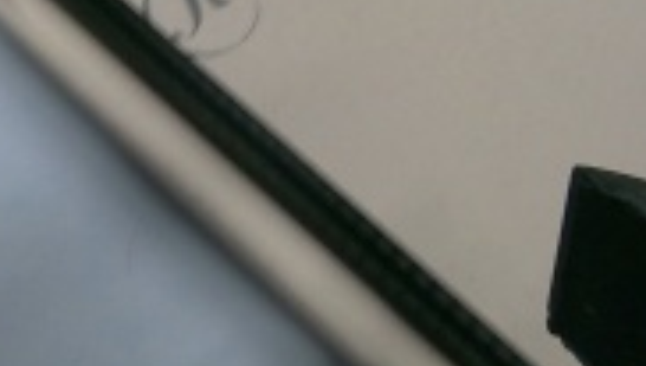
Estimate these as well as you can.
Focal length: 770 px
1. From the camera, how far is the spot at (424, 218)? Tell me briefly.
Depth: 17.5 cm.
2. Taking depth into account, what's the distance between the stick seen at (296, 200) and the spot at (143, 76)? Tell me briefly.
~4.8 cm
3. For this image, determine the depth of the stick seen at (296, 200). Tell me briefly.
Maybe 16.8 cm.
4. How far would I have to move to get from the spot at (97, 129) to the spot at (424, 218) in a straight line? Tell me briefly.
Roughly 7.6 cm.
5. Quick one: depth of the spot at (502, 268)? Tell me briefly.
The depth is 17.3 cm.
6. How far into the scene is the spot at (143, 76), counting from the camera? Tell me briefly.
Estimated at 17.9 cm.
